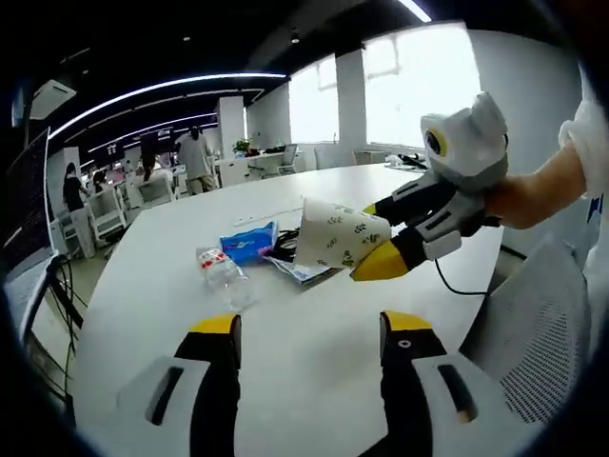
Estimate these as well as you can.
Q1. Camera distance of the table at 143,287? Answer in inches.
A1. 11.7 in

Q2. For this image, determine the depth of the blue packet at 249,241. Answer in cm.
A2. 40.6 cm

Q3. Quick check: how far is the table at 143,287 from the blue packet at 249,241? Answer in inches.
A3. 10.5 in

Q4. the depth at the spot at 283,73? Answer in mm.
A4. 3750 mm

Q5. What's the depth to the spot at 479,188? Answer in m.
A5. 0.116 m

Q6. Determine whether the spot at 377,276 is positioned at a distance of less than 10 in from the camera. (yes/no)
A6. yes

